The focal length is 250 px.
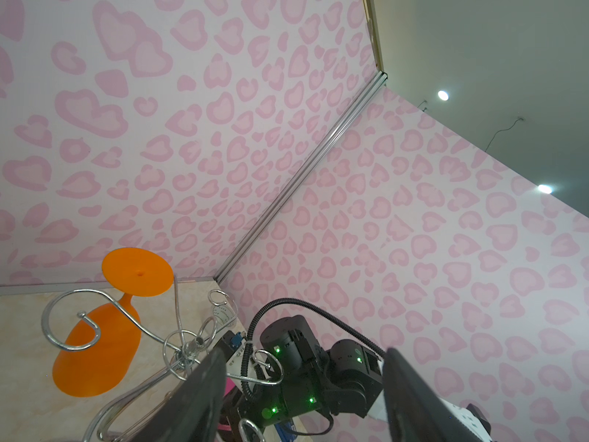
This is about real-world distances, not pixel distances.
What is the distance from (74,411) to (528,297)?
1013 millimetres

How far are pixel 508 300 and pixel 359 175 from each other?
540mm

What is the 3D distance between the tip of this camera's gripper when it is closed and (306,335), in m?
0.284

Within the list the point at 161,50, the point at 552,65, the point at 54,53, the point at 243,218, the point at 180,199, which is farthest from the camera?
the point at 552,65

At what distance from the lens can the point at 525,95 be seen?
178.5 cm

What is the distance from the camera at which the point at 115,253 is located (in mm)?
296

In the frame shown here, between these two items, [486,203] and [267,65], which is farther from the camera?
[486,203]

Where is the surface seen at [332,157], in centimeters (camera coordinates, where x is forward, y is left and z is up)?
(91.2, -14.1, 22.0)

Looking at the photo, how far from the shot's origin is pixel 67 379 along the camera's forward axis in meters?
0.314

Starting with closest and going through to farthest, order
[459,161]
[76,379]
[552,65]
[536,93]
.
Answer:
[76,379] < [459,161] < [552,65] < [536,93]

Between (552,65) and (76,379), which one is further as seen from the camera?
(552,65)

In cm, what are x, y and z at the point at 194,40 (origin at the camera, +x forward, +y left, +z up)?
(46.3, 18.4, 31.2)

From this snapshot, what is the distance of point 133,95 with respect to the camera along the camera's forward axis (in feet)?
1.494

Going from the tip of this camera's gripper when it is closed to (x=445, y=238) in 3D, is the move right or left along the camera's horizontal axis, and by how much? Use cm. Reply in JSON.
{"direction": "right", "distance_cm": 45.4}

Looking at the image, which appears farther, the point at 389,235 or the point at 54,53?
the point at 389,235

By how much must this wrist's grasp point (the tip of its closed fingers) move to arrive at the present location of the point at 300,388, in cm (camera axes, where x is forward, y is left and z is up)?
(26.0, -0.7, -17.4)

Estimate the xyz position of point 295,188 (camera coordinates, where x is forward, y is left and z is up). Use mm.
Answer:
(944, -6, 115)

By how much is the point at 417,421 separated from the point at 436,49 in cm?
275.0

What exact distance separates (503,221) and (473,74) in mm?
1953

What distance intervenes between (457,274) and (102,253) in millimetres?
947

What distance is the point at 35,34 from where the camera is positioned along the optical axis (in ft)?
1.116

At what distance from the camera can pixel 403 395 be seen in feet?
0.242

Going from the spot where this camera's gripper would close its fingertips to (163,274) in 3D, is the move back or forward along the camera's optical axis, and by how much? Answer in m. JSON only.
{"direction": "forward", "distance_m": 0.221}

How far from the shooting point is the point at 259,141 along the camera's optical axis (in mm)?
718

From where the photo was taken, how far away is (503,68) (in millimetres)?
1760

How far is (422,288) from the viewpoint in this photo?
735 mm

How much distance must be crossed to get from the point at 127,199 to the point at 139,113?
191 millimetres
